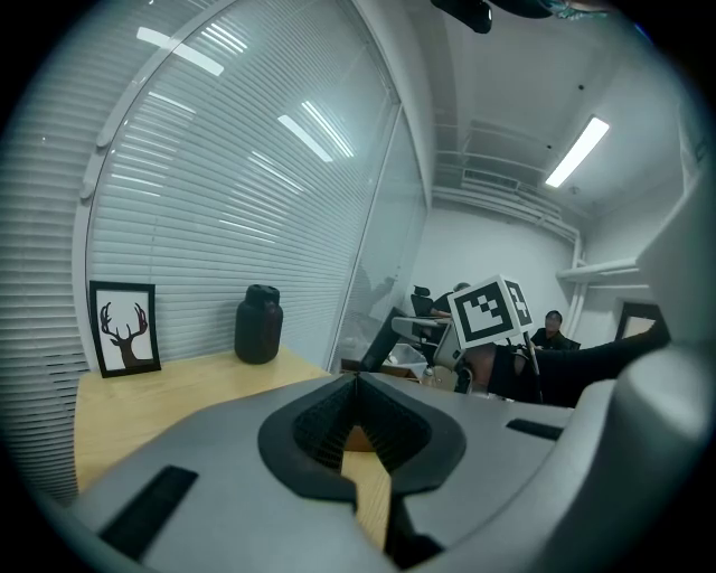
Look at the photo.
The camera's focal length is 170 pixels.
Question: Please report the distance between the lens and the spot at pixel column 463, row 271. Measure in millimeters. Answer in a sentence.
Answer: It's 2673mm away.

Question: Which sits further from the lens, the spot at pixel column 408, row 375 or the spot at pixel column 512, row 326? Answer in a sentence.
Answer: That would be the spot at pixel column 408, row 375.

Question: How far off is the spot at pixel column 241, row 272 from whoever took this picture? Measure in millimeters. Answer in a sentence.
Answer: I'd estimate 460mm.

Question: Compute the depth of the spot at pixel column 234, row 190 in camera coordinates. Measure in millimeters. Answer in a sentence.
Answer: Its depth is about 363mm.

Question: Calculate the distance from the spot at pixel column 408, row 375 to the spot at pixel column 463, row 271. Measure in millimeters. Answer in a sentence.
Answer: They're about 2907mm apart.

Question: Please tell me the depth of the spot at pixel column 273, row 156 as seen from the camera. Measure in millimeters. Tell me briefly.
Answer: 414mm or so.

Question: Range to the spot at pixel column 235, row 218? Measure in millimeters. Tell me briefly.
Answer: Close to 396mm.

